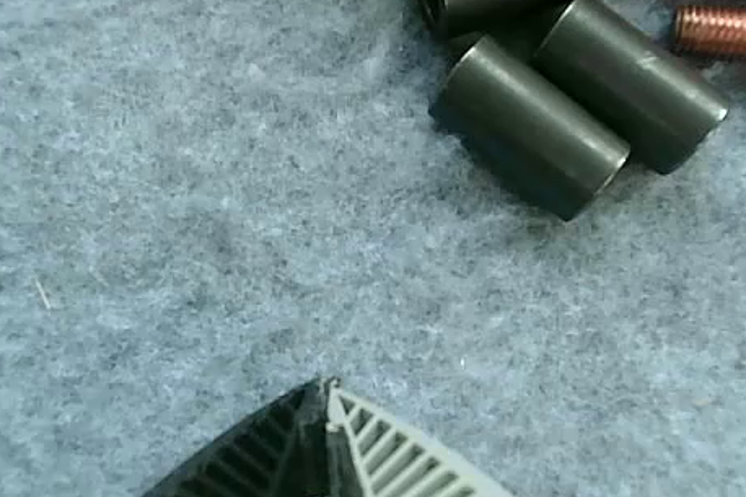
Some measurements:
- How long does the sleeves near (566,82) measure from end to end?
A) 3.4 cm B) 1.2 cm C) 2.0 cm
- A
